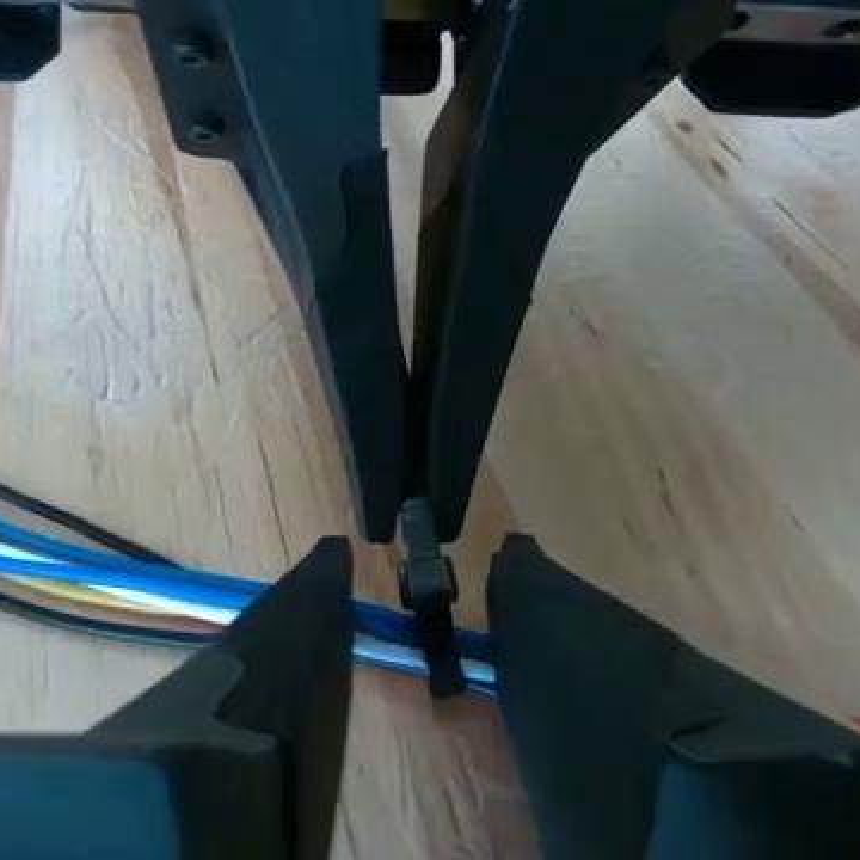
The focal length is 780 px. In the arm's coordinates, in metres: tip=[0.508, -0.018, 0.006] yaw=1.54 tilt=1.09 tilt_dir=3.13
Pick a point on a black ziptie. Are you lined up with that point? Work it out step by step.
Black ziptie: at (426, 593)
Going straight down, the gripper lands at: (414, 571)
Offset right in the image ≈ 0.001 m
Offset up in the image ≈ -0.006 m
Image right, in the arm's axes = (cos(yaw), sin(yaw)) = (cos(1.54), sin(1.54)) = (0.031, 1.000)
Image up, in the arm's axes = (-sin(yaw), cos(yaw)) = (-1.000, 0.031)
Move = offset right · image right + offset up · image up = 0.001 · (0.031, 1.000) + (-0.006) · (-1.000, 0.031) = (0.006, 0.001) m
Goal = tip + move = (0.508, -0.018) + (0.006, 0.001) = (0.514, -0.017) m
Distance to move = √(0.006² + 0.001²) = 0.006 m
Lined up (within 0.02 m)? 0.006 < 0.02, so yes
